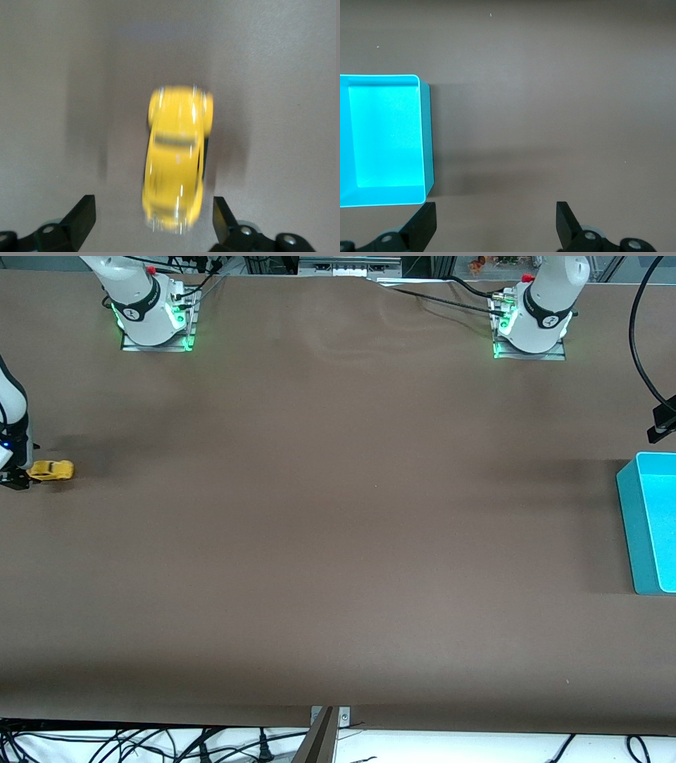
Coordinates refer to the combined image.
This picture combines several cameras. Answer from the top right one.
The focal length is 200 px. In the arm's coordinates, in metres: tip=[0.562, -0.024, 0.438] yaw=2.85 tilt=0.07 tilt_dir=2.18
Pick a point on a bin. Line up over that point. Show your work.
Bin: pixel (427, 136)
Spot straight below the gripper: (498, 130)
Error right in the picture ≈ -0.191 m
Error up in the picture ≈ -0.005 m
Picture right, in the arm's axes = (cos(yaw), sin(yaw)) = (cos(2.85), sin(2.85)) = (-0.958, 0.287)
Picture up, in the arm's axes = (-sin(yaw), cos(yaw)) = (-0.287, -0.958)
Move = error right × picture right + error up × picture up = -0.191 × (-0.958, 0.287) + (-0.005) × (-0.287, -0.958) = (0.184, -0.050) m
New position = tip + move = (0.562, -0.024) + (0.184, -0.050) = (0.746, -0.074) m
Distance to move = √(0.184² + (-0.050)²) = 0.191 m
Lined up before moving (within 0.02 m)? 0.191 ≥ 0.02, so no
